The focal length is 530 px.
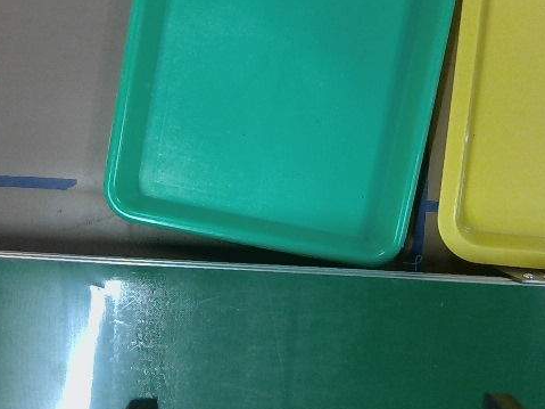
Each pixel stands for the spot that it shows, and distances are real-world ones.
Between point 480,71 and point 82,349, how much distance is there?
38.8cm

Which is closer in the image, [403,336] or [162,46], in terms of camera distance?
[403,336]

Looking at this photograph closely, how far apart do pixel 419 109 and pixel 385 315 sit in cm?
16.5

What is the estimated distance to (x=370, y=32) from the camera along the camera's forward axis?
44.3 cm

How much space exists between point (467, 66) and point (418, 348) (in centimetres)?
22.0

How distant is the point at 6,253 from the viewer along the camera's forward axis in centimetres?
40.3

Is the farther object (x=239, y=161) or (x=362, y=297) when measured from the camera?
(x=239, y=161)

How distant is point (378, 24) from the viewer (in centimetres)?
44.2

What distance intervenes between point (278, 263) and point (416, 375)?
0.478 feet

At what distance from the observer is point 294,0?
17.51 inches

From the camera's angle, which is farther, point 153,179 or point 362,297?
point 153,179

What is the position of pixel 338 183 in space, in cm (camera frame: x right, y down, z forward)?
(5.6, -1.7, 45.2)

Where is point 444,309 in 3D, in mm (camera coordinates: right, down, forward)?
(126, 77, 387)

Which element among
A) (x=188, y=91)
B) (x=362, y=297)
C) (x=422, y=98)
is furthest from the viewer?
(x=188, y=91)

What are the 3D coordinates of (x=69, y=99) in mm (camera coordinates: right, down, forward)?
(-176, -91, 463)

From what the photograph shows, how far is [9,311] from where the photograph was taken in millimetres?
405

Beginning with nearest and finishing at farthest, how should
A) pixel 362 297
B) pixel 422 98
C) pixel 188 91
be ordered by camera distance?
1. pixel 362 297
2. pixel 422 98
3. pixel 188 91

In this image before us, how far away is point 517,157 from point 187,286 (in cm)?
29.1

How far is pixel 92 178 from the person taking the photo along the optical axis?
466 mm

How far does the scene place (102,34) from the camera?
0.457 meters

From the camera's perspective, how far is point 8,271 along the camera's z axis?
15.85 inches

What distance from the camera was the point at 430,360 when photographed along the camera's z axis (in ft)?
1.278

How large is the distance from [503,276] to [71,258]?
1.101 feet
